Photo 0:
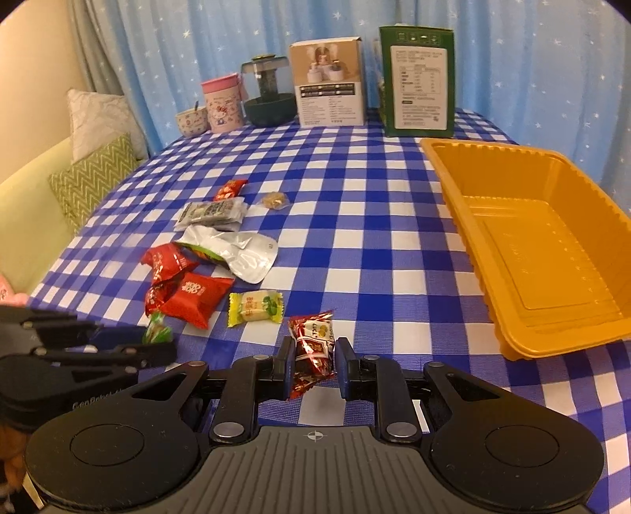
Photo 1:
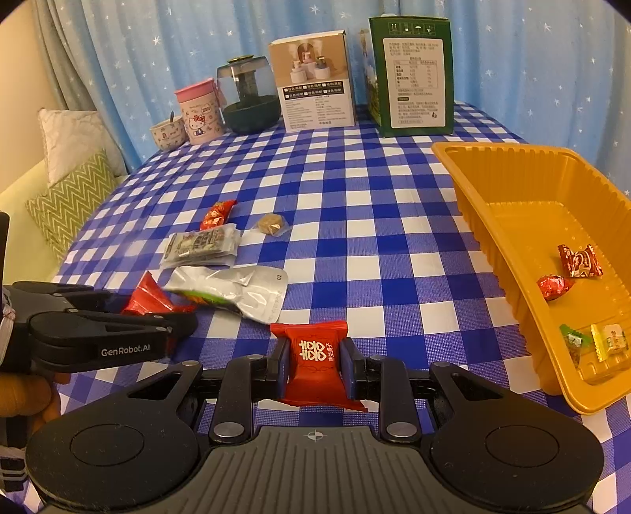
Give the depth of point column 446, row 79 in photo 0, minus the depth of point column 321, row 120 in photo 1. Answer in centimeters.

-12.1

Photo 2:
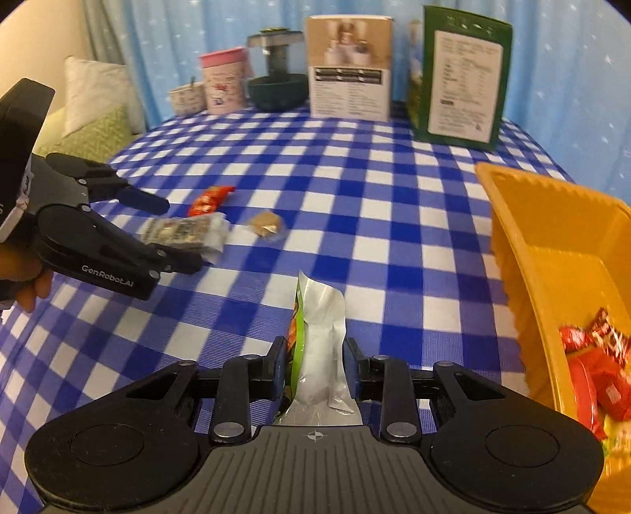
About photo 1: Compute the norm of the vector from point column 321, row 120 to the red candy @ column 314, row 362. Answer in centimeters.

49.1

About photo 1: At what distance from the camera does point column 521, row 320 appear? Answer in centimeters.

17.1

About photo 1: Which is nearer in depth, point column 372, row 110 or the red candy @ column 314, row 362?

red candy @ column 314, row 362

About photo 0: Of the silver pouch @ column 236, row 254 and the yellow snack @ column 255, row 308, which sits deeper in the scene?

silver pouch

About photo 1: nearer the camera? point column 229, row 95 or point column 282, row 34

point column 229, row 95

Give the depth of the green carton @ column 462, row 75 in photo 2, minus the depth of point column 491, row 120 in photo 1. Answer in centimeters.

-18.6

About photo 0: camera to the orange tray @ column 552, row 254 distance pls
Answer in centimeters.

23.3

